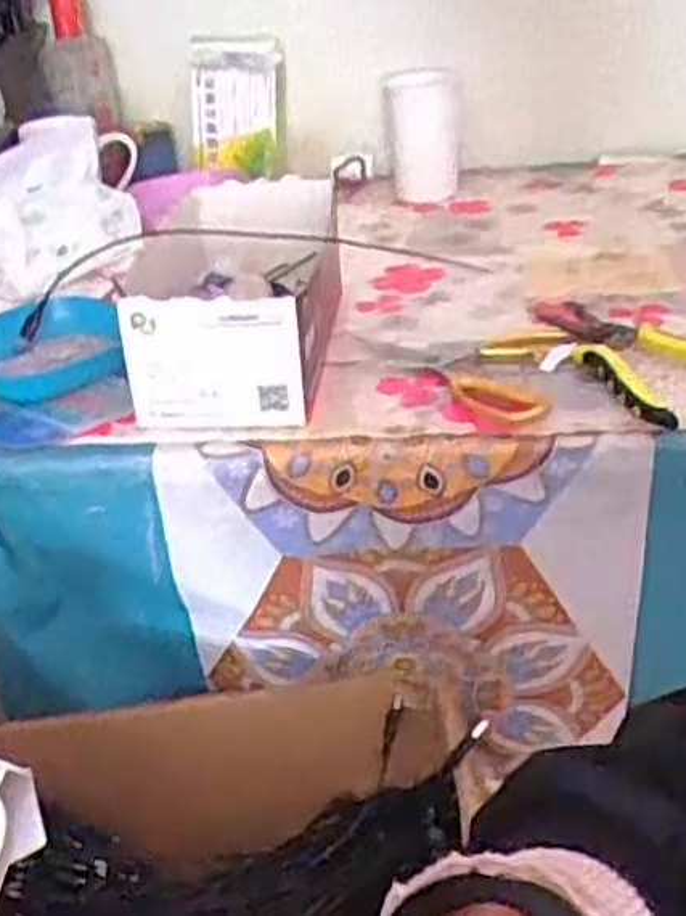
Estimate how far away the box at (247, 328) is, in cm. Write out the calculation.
Edges: (229, 182), (229, 430)
Physical size ~ 18.9 cm
Size in pixels = 430 - 182 = 248 px
Focal length ~ 1040 px
Depth = focal length * physical size / size in pixels = 1040 * 18.9 / 248 = 79.3 cm
